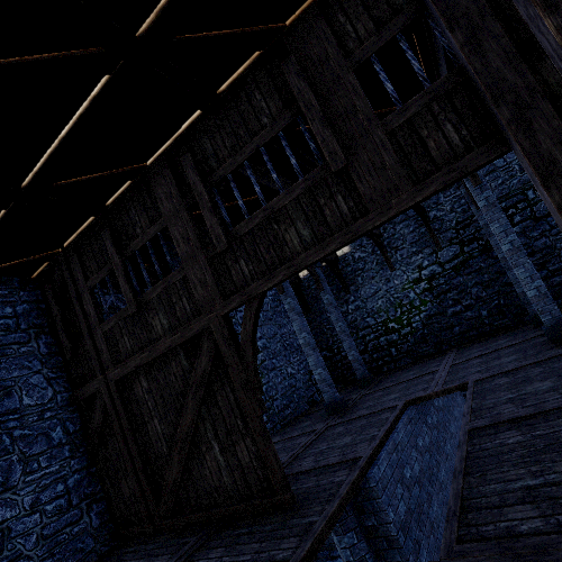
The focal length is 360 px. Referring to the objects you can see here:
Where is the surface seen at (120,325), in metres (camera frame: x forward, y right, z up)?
(6.65, -2.99, -0.85)

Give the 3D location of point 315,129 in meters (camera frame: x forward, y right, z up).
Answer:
(4.61, 0.42, 1.86)

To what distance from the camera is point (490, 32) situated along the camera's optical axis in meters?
3.53

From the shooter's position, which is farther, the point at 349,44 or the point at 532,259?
the point at 532,259

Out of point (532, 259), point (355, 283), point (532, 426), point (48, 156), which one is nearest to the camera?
point (532, 426)

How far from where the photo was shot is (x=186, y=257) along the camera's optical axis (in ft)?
19.0

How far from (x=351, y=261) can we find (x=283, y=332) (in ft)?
14.9

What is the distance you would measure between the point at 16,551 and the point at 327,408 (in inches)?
310

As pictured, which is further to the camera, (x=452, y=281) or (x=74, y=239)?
(x=452, y=281)

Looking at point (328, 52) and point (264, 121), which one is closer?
point (328, 52)

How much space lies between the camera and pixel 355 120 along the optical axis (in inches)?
175

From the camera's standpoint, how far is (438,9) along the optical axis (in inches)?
148

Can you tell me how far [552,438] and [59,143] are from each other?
7206mm

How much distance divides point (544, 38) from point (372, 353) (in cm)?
1526

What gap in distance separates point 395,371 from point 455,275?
4.56 m

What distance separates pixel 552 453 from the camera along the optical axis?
371 centimetres

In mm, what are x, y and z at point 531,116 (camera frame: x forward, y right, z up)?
(3360, 2247, 1466)

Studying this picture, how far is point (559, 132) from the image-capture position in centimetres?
326

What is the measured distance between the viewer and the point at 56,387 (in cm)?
735

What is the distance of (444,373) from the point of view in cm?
989

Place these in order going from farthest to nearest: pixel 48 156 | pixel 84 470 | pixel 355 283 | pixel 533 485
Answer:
pixel 355 283, pixel 84 470, pixel 48 156, pixel 533 485

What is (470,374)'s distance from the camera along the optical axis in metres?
8.67

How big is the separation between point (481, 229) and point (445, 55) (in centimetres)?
982
